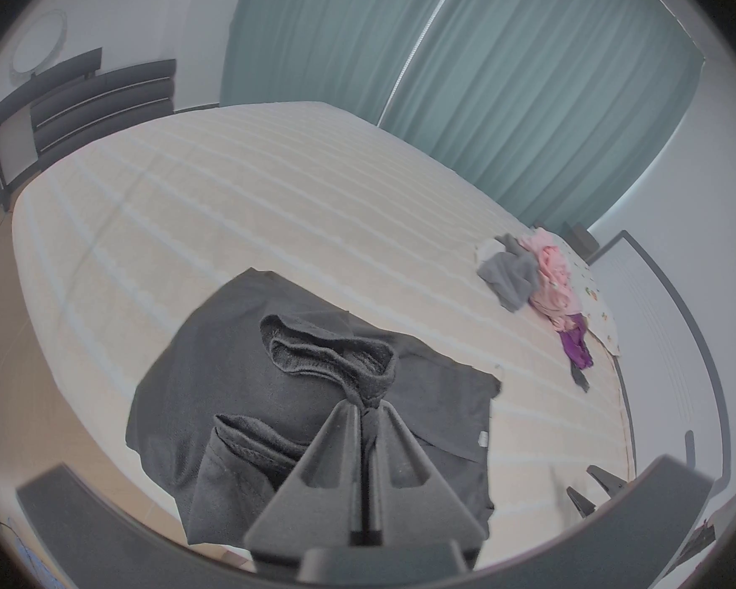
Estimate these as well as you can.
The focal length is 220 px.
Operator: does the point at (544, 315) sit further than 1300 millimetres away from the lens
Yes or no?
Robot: no
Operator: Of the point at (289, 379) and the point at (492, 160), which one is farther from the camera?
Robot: the point at (492, 160)
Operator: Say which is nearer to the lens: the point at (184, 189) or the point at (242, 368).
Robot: the point at (242, 368)
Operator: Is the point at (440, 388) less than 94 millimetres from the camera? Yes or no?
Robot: no
